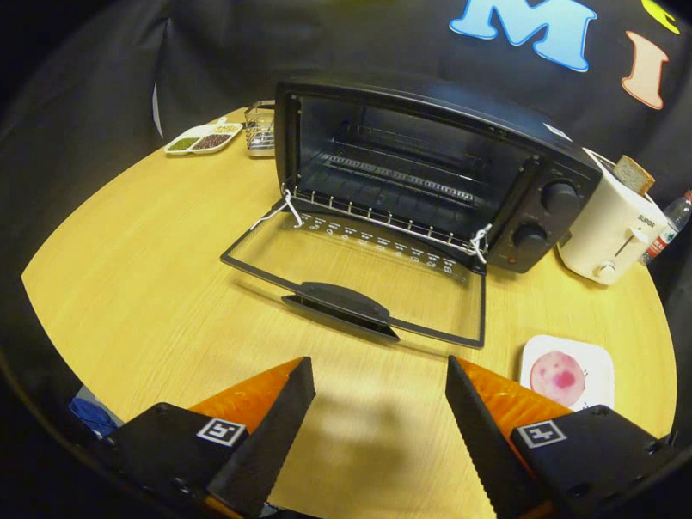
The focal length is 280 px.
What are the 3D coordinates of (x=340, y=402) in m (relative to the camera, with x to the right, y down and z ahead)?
(-0.009, 0.145, 0.221)

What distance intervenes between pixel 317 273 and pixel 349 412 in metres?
0.173

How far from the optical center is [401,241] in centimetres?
36.0

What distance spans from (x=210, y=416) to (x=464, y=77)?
75.3 cm

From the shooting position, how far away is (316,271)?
31.9cm

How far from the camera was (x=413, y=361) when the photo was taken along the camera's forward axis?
0.252m

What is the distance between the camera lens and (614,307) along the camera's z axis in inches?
11.29

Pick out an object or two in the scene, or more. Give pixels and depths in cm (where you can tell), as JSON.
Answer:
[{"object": "wire rack", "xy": [390, 192]}, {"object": "wooden table", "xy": [157, 296], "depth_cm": 28.8}, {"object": "bread slice", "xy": [635, 174]}, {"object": "wire basket", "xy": [259, 129]}, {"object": "white toaster", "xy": [609, 235], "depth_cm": 25.7}, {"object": "black toaster oven", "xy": [433, 167]}]

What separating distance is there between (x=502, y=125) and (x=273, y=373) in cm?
26.4

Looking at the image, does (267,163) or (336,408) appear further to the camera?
(267,163)

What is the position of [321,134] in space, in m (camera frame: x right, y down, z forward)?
(-0.037, -0.185, 0.334)

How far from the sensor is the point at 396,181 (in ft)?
1.209

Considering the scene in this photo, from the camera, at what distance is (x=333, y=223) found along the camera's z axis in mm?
369

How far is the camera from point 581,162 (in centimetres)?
17.5

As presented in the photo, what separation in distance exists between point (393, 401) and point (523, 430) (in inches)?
7.22

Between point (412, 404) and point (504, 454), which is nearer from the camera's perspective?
point (504, 454)

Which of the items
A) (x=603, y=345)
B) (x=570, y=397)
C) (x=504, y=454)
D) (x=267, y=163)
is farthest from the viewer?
(x=267, y=163)

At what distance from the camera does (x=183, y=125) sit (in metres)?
0.619
